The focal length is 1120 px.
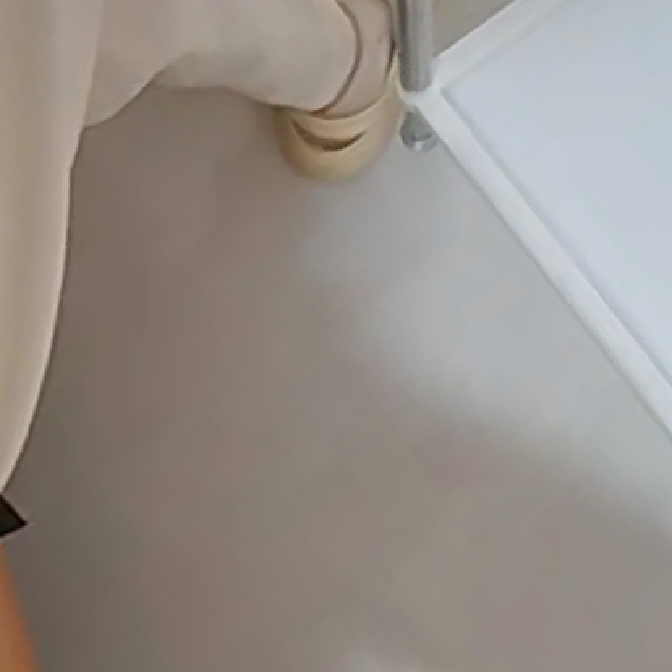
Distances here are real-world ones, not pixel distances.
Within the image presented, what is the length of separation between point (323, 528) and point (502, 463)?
0.504ft

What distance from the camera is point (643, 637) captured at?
2.796ft

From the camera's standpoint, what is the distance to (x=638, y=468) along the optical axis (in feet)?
2.892

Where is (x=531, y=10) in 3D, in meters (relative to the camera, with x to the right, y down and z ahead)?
(0.132, -0.218, 0.724)

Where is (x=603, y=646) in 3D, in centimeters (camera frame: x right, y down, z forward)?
(20.2, 23.2, 86.0)

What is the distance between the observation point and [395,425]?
93.3cm

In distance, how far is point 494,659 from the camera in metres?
0.878

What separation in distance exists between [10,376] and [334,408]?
0.497m

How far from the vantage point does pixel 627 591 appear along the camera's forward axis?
34.08 inches

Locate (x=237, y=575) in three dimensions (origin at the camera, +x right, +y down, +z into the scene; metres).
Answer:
(-0.076, 0.187, 0.923)

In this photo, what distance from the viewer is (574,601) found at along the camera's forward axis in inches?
34.50

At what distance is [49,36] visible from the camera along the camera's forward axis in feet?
1.409

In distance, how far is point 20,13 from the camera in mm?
421

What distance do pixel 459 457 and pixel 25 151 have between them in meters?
0.558

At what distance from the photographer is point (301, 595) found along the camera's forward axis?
91.8cm

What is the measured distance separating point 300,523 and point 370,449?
0.264 feet

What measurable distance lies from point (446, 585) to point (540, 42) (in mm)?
432

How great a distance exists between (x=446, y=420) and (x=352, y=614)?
168 millimetres
